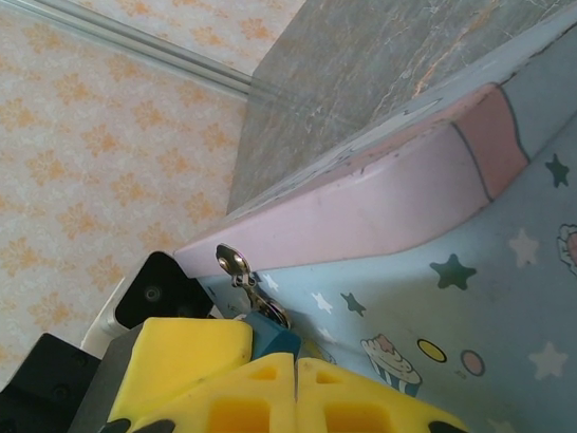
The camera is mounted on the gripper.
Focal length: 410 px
**Distance between the spot at pixel (388, 11) and the spot at pixel (399, 324) please
Measure in mm. Write numbers in words.**
Three hundred forty-one millimetres.

**Are the camera and the spot at pixel (388, 11) separated by more than 600 millimetres? Answer yes or no.**
No.

**Which object, the spot at pixel (149, 206) or the spot at pixel (399, 324), has more distance to the camera?**
The spot at pixel (149, 206).

